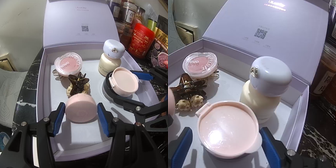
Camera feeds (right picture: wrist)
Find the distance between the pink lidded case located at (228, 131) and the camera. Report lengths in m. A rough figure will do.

Its depth is about 0.10m.

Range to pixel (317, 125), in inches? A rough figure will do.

Around 8in.

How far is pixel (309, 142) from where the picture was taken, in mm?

The depth is 171mm.

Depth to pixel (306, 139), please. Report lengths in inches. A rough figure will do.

7in from the camera.

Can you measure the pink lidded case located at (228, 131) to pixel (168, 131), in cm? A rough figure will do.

Around 10cm.

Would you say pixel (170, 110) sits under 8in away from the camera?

Yes.

